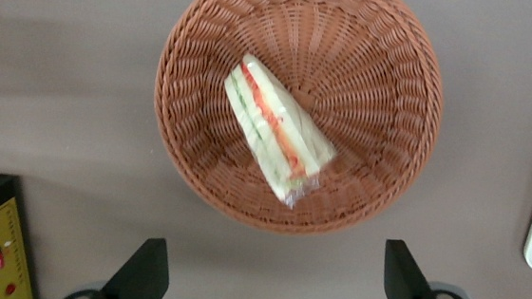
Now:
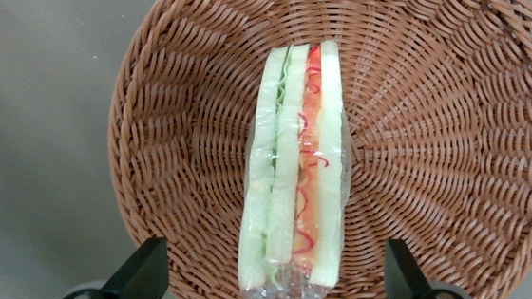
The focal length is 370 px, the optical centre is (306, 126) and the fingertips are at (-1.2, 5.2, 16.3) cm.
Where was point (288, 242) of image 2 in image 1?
[287, 166]
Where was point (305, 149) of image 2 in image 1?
[268, 119]
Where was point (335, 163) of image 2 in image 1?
[286, 116]
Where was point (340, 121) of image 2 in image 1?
[275, 93]
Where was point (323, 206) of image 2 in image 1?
[291, 140]
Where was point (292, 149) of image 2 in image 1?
[263, 124]
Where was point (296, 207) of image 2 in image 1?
[281, 148]
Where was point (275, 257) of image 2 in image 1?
[285, 176]
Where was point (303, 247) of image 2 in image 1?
[294, 163]
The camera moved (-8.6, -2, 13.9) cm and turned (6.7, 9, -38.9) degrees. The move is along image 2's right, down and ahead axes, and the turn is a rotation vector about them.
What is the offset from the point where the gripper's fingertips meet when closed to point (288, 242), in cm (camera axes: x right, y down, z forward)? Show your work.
Same point in image 1: (287, 166)
Lens distortion: small
With the camera's turn undone = (287, 166) rotated by (-6.7, -9, 38.9) degrees = (195, 167)
Parallax in x = 195 − 288 = -93 px
Pixels from centre = 195 − 306 = -111 px
Depth = (focal length × move right − pixels from centre × move ahead) / parallax = (370 × (-8.6) − (-111) × 13.9) / (-93) = (-3182 − (-1542.9)) / (-93) = -1639.1 / (-93) = 17.6 cm
Right of the camera = (x − centre x) × depth / focal length = (288 − 306) × 17.6 / 370 = -0.9 cm
Down from the camera = (y − centre y) × depth / focal length = (242 − 126) × 17.6 / 370 = 5.5 cm
Offset = (right, down, depth) − fingertips = (-0.9, 5.5, 17.6) − (-1.2, 5.2, 16.3) = (0.3, 0.3, 1.3) cm
Between the fingers? maybe
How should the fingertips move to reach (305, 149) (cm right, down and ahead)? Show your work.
Same point in image 1: (268, 119)
Lens distortion: small
With the camera's turn undone = (268, 119) rotated by (-6.7, -9, 38.9) degrees = (211, 117)
Parallax in x = 211 − 305 = -94 px
Pixels from centre = 211 − 306 = -95 px
Depth = (focal length × move right − pixels from centre × move ahead) / parallax = (370 × (-8.6) − (-95) × 13.9) / (-94) = (-3182 − (-1320.5)) / (-94) = -1861.5 / (-94) = 19.8 cm
Right of the camera = (x − centre x) × depth / focal length = (305 − 306) × 19.8 / 370 = -0.1 cm
Down from the camera = (y − centre y) × depth / focal length = (149 − 126) × 19.8 / 370 = 1.2 cm
Offset = (right, down, depth) − fingertips = (-0.1, 1.2, 19.8) − (-1.2, 5.2, 16.3) = (1.1, -4.0, 3.5) cm
Between the fingers? no
